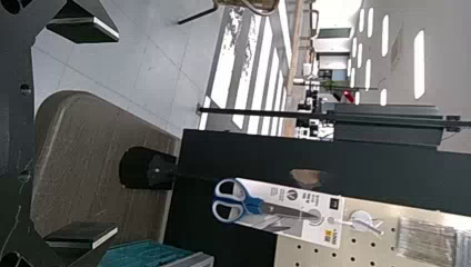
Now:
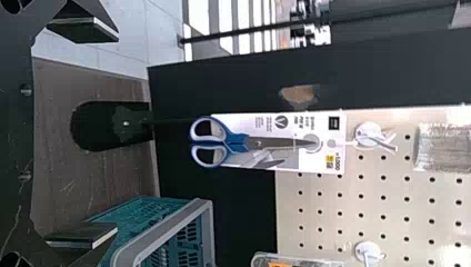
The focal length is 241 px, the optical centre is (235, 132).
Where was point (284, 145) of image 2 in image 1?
[292, 214]
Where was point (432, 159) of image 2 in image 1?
[410, 248]
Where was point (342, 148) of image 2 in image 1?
[339, 226]
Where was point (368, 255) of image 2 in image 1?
out of view
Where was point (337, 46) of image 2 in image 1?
[341, 144]
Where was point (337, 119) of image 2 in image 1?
[336, 201]
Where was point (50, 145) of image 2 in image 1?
[103, 173]
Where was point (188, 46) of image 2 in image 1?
[204, 114]
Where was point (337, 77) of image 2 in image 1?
[338, 169]
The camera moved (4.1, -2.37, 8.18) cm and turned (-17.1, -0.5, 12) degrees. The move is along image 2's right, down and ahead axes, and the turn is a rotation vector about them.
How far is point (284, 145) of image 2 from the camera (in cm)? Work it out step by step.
In image 1: (292, 214)
Lens distortion: small
Corrected for the turn = (292, 214) rotated by (17.1, 0.5, -12) degrees = (299, 127)
Shift in y = 127 - 145 = -18 px
Pixels from centre = 127 - 132 = -5 px
Depth = (focal length × move down - pixels from centre × move ahead) / shift = (241 × (-2.37) - (-5) × 8.18) / (-18) = (-571.17 - (-40.9)) / (-18) = -530.27 / (-18) = 29.5 cm
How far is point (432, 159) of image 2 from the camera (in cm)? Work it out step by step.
In image 1: (410, 248)
Lens distortion: small
Corrected for the turn = (410, 248) rotated by (17.1, 0.5, -12) degrees = (413, 134)
Shift in y = 134 - 159 = -25 px
Pixels from centre = 134 - 132 = 2 px
Depth = (focal length × move down - pixels from centre × move ahead) / shift = (241 × (-2.37) - 2 × 8.18) / (-25) = (-571.17 - 16.36) / (-25) = -587.53 / (-25) = 23.5 cm
